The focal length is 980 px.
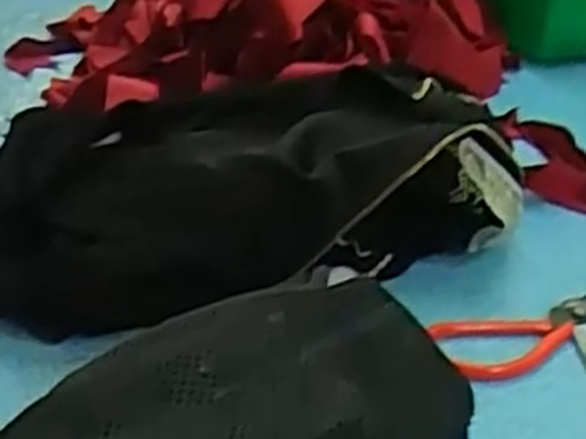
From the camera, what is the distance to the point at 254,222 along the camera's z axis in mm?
555

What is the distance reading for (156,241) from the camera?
1.786 feet

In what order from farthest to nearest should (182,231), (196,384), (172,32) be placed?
1. (172,32)
2. (182,231)
3. (196,384)

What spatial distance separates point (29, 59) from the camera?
0.861 m

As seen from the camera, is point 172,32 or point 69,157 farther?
point 172,32

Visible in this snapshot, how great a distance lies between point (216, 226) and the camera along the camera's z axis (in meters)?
0.553

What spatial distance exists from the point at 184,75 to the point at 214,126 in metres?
0.191

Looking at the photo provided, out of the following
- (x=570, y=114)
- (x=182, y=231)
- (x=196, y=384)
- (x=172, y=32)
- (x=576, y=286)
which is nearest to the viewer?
(x=196, y=384)

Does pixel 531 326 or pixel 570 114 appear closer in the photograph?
pixel 531 326

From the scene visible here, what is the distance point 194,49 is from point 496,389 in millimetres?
369

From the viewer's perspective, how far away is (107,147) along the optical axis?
0.587m

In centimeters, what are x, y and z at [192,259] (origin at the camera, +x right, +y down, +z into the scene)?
(-5.6, 2.2, 54.8)

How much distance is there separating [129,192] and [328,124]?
12.6cm

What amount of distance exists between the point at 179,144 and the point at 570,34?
1.601ft

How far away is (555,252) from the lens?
25.28 inches

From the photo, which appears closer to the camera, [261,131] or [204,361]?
[204,361]

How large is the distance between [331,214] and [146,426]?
0.221 meters

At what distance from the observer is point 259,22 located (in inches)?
28.62

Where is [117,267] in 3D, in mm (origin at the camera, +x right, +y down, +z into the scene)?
(-97, 27, 539)

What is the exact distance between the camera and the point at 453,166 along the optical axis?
1.900 ft

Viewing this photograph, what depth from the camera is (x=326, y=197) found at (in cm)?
56.1

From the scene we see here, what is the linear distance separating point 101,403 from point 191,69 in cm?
43.1

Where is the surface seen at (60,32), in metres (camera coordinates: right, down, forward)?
(-0.215, -0.174, 0.894)
